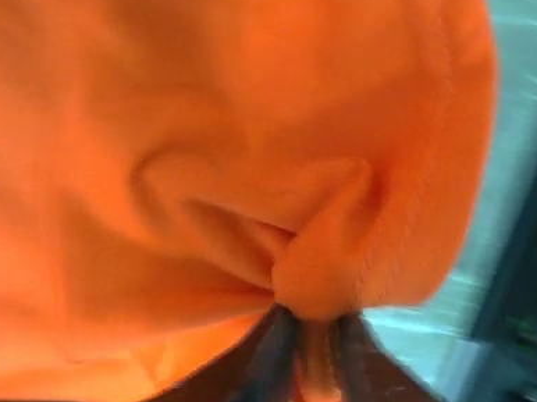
fingertips to the orange cloth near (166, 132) along approach axis (millimeters) = 32
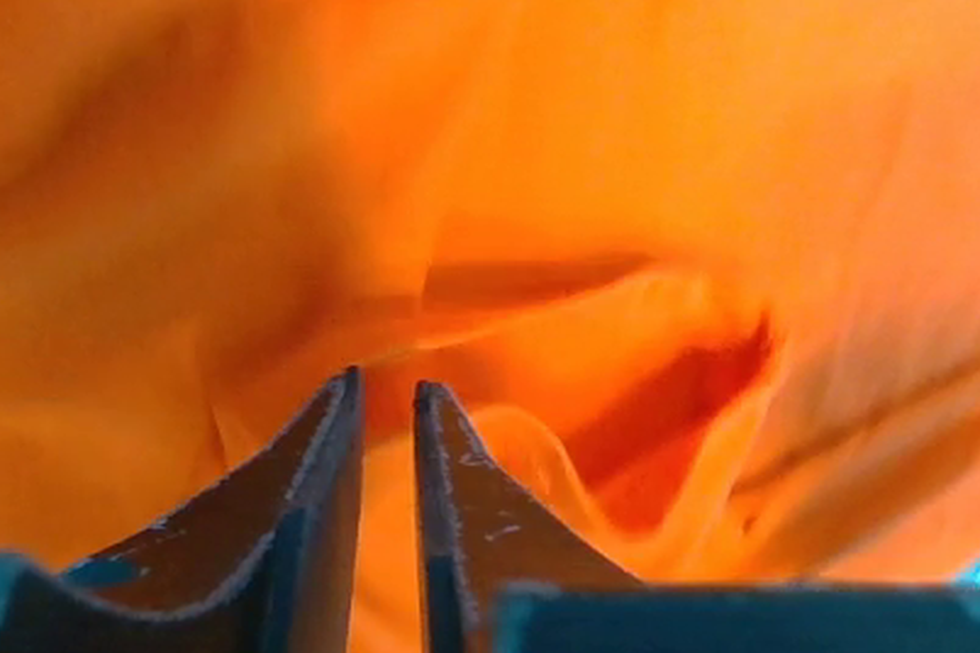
fingertips to the orange cloth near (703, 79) along approach axis (millimeters) = 85
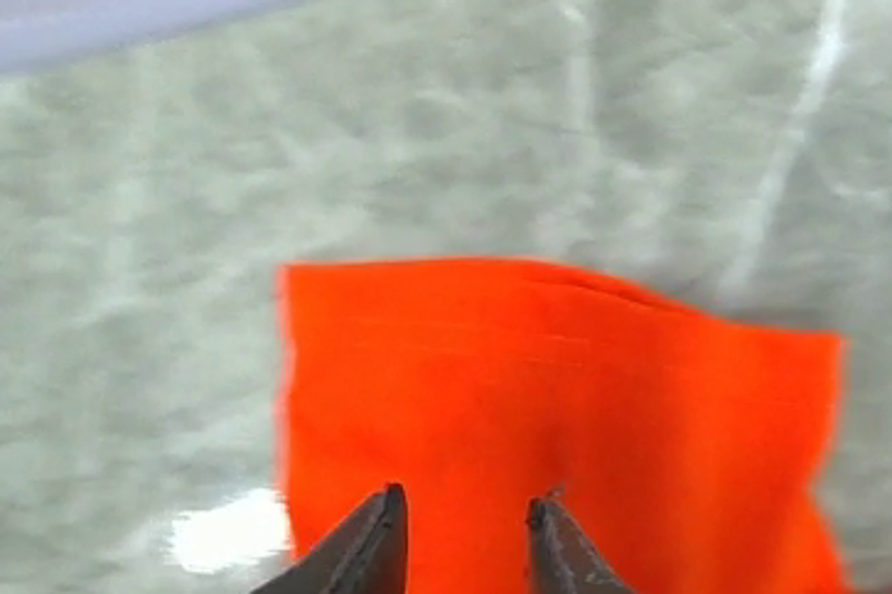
fingertips to the orange cloth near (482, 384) along approach axis (millimeters) = 72
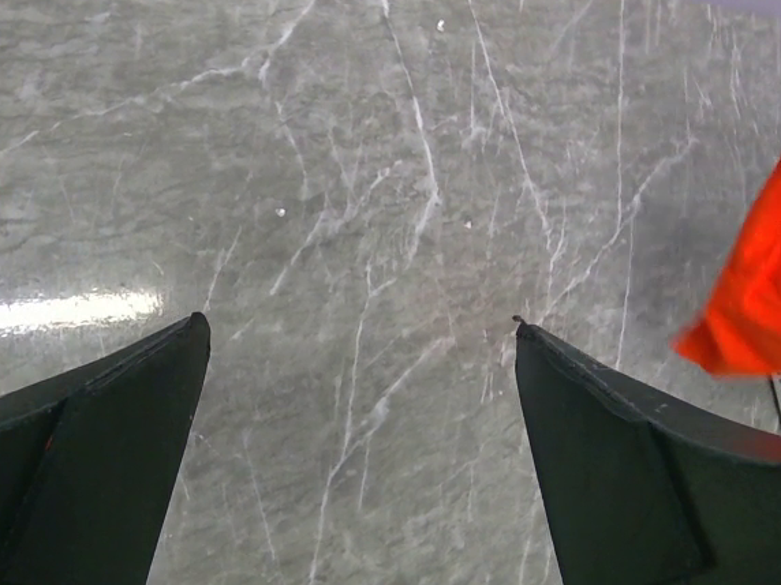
fingertips to the orange cloth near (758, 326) along approach axis (millimeters) = 146
